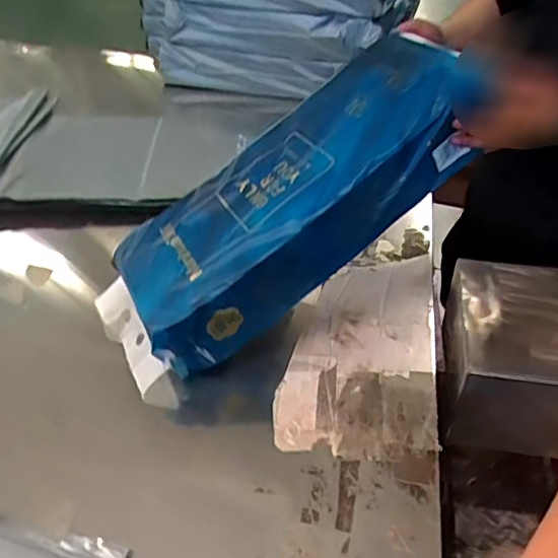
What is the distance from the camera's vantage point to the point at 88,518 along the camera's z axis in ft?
2.099

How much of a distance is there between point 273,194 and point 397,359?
0.304 meters

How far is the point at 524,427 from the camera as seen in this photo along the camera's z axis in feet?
2.577

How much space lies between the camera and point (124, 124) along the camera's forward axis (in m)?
1.246

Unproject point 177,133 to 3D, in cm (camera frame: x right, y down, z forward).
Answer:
(-20.7, -29.5, 120.2)

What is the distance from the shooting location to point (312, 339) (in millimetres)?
853

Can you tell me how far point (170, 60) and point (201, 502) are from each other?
1125 millimetres

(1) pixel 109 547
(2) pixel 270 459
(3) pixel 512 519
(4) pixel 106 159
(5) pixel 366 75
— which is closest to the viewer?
(1) pixel 109 547

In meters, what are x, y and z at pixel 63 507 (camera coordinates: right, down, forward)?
(-0.234, 0.248, 0.643)

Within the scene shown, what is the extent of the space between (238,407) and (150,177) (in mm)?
658

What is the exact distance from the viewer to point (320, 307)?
0.916 m

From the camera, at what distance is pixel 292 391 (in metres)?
0.785

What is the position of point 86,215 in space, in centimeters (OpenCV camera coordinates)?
(-35.2, -11.6, 108.6)

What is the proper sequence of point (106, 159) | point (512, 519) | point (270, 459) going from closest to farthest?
point (270, 459)
point (512, 519)
point (106, 159)

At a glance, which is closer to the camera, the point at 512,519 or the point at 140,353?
the point at 140,353

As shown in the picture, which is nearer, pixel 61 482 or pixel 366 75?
pixel 61 482

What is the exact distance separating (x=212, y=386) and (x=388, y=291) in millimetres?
349

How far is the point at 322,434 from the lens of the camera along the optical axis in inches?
28.92

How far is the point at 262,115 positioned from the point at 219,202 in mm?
794

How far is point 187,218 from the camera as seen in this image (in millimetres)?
812

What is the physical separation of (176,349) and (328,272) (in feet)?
0.781

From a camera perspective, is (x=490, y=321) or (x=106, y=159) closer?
(x=490, y=321)

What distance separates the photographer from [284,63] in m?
1.369
